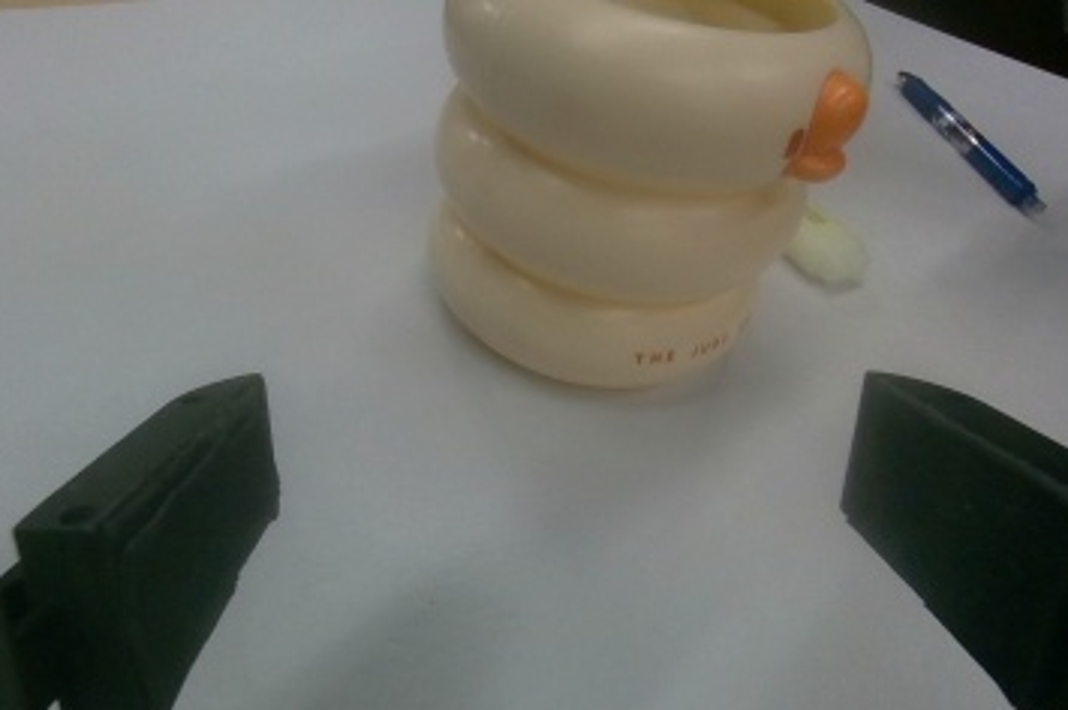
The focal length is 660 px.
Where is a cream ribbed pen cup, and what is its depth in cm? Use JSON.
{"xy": [648, 118], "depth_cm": 12.9}
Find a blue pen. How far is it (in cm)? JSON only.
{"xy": [982, 154], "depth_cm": 33.4}
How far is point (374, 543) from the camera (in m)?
0.152
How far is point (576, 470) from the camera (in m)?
0.174
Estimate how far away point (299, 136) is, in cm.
26.7
